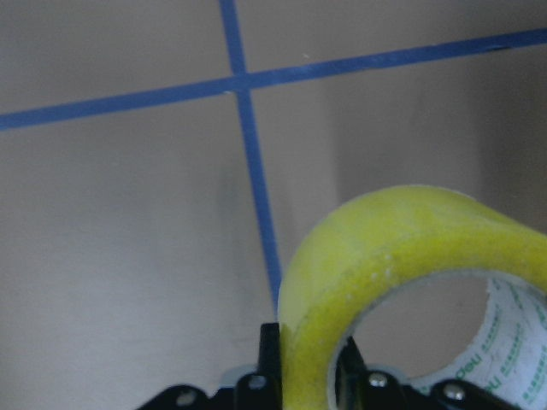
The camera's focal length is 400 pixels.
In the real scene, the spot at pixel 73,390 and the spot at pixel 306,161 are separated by 22.5 cm, point to point.
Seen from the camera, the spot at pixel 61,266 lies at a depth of 26.3 cm.
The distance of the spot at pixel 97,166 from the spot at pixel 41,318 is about 11.0 cm.
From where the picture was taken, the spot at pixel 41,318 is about 26.6 cm away.
